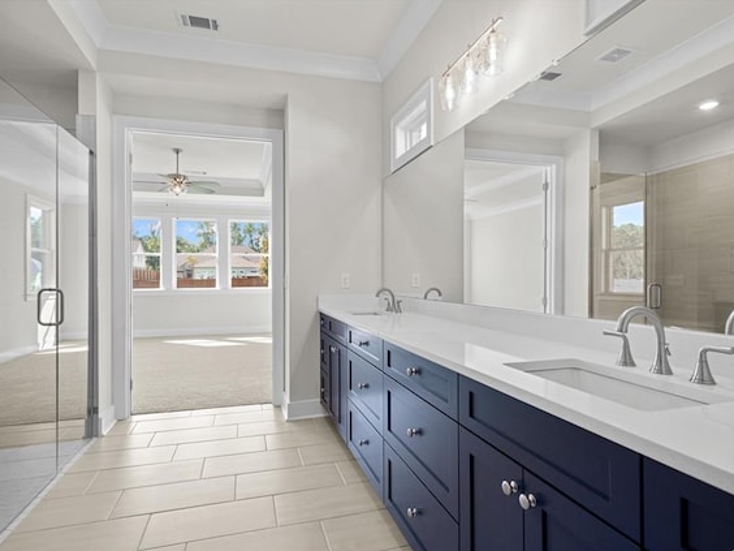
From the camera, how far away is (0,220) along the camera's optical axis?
2.02 metres

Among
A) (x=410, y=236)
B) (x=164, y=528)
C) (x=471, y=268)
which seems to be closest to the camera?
(x=164, y=528)

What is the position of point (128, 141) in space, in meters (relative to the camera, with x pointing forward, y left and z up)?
(3.45, 1.87, 1.05)

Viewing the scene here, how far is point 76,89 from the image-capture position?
340 cm

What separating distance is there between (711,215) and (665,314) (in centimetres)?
30

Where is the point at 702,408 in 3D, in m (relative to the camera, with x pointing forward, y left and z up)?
(0.87, -0.66, -0.26)

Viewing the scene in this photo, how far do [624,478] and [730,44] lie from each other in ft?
3.64

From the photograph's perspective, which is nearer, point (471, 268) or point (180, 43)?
point (471, 268)

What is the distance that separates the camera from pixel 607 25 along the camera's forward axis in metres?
1.50

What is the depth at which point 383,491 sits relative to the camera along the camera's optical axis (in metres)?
1.98

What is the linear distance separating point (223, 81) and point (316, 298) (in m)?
1.78

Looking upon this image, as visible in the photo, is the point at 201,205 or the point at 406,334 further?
the point at 201,205

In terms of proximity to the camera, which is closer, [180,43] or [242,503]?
[242,503]

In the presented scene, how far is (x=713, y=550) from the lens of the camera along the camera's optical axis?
621 mm

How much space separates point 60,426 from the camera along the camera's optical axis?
8.43 ft

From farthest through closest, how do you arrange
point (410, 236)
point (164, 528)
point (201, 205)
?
point (201, 205), point (410, 236), point (164, 528)

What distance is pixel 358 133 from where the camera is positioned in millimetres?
3576

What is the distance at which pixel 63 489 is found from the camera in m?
2.30

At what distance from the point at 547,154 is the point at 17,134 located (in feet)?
8.07

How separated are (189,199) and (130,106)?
460 cm

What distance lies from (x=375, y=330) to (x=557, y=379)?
0.91 meters

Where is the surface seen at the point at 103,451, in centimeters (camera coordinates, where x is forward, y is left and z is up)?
(277, 166, -111)

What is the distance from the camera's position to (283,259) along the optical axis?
3.70 metres
